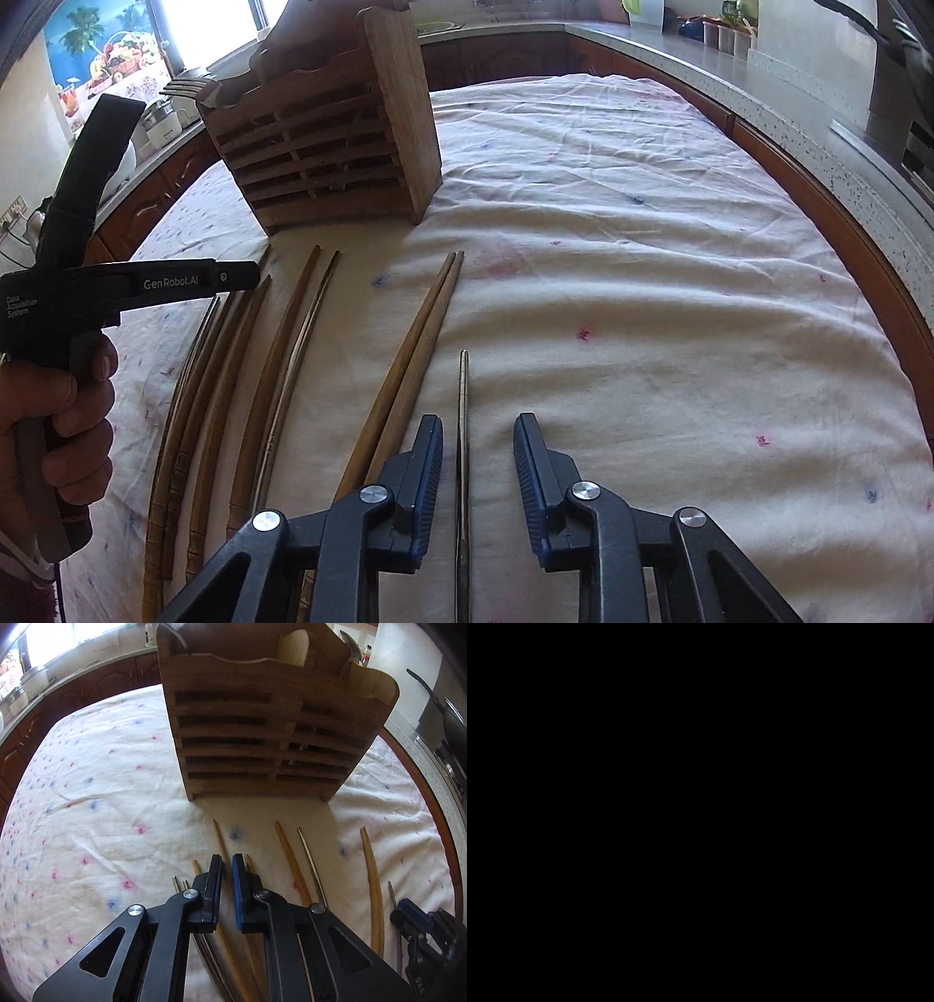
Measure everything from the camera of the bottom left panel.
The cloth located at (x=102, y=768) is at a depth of 17.1 cm.
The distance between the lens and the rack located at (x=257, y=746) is 10.8 cm.
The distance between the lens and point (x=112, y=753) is 18.4 cm.
